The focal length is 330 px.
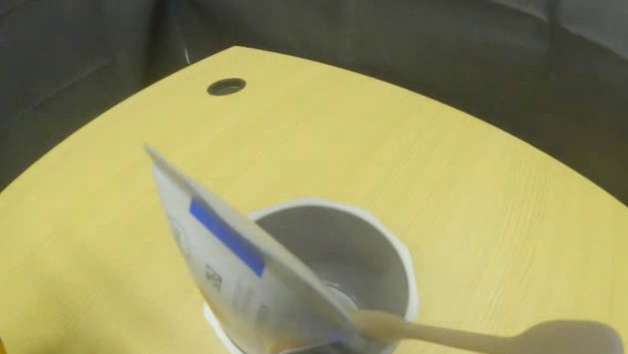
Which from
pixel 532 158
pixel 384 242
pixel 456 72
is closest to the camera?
pixel 384 242

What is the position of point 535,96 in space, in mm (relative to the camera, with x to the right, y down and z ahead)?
(289, -140, 342)

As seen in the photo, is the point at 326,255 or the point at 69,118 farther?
the point at 69,118

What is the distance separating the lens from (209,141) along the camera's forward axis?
339 mm

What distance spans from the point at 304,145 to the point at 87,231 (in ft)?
0.784

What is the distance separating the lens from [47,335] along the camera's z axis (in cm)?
16.8

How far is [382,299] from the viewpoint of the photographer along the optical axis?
5.17 inches

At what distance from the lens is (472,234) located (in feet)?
0.793

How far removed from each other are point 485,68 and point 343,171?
0.278 m

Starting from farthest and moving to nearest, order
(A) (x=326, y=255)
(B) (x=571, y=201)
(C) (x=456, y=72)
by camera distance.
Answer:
(C) (x=456, y=72)
(B) (x=571, y=201)
(A) (x=326, y=255)

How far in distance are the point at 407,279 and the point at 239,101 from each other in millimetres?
360

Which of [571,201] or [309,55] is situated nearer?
[571,201]

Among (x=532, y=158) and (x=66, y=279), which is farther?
(x=532, y=158)

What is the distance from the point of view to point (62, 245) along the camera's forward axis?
238 mm

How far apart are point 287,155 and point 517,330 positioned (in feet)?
0.884

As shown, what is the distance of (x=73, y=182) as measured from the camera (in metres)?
0.304

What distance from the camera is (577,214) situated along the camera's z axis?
261mm

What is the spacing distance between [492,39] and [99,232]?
519mm

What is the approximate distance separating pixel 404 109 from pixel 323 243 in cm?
29.6

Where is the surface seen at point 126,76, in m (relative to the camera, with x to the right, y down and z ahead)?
(-0.460, -0.315, 0.675)

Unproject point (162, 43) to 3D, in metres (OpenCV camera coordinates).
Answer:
(-0.398, -0.434, 0.733)

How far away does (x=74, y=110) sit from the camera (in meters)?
0.588

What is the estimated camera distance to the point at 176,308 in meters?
0.196
